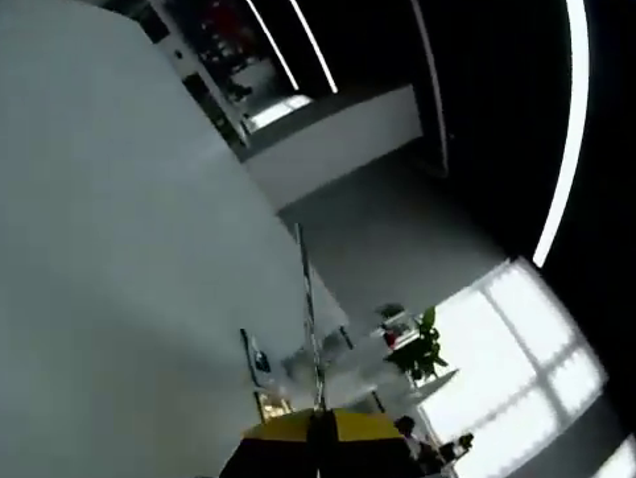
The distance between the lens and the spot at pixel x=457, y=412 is one hundred eighty-two centimetres.
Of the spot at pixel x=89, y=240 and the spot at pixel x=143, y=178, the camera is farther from the spot at pixel x=143, y=178.
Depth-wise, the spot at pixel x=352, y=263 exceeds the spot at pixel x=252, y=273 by two hundred sixty-four centimetres.
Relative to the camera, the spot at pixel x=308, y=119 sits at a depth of two hundred seventy-five centimetres.
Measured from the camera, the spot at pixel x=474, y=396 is one hundred eighty-four centimetres away.
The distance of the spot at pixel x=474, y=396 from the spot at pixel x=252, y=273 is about two hundred forty centimetres.
